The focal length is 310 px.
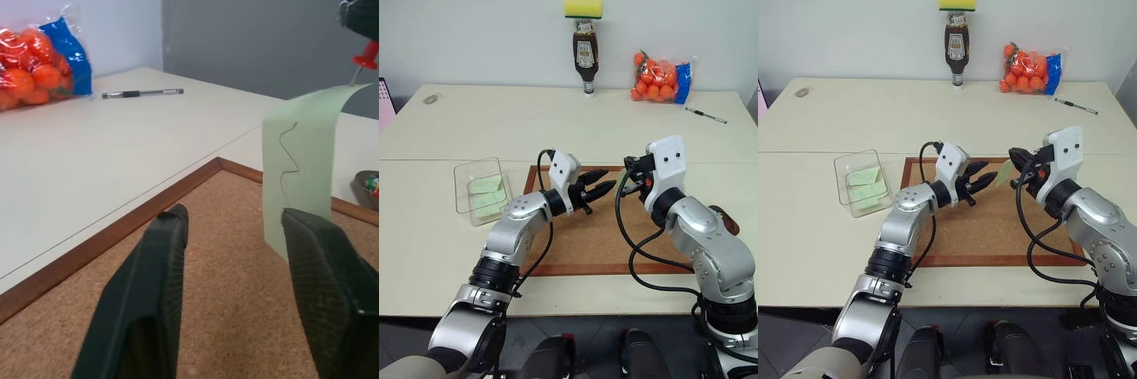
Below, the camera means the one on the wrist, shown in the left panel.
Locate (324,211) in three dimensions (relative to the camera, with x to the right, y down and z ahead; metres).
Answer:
(0.049, 0.008, 0.110)

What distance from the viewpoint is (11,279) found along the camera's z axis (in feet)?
0.682

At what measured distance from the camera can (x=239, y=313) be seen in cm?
17.5

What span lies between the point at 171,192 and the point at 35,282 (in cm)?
12.8

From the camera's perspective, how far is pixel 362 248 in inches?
8.65

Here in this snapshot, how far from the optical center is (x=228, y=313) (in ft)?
0.575

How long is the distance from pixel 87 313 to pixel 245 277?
9.6cm

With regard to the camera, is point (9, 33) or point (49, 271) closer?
point (49, 271)

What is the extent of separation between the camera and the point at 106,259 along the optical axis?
21.2cm

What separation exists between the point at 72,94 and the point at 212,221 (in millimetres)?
415

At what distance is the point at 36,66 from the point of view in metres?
0.488

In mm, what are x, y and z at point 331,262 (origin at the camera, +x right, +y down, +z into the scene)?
(31, 16, 67)

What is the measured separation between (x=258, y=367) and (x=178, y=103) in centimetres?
45.9

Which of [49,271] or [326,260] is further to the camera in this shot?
[49,271]

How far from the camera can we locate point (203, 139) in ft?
1.343

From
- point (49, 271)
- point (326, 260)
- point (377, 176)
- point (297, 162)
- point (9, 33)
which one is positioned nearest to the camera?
point (326, 260)

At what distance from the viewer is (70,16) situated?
538 mm

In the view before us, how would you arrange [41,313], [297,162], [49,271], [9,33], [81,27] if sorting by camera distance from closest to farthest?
[297,162], [41,313], [49,271], [9,33], [81,27]

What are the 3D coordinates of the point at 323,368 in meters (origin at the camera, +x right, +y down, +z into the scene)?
(0.033, 0.044, 0.073)

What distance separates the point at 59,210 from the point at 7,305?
107 mm

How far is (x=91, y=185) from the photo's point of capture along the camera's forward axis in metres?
0.308

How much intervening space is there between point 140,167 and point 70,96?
28.7cm

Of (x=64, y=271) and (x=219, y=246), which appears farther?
(x=219, y=246)
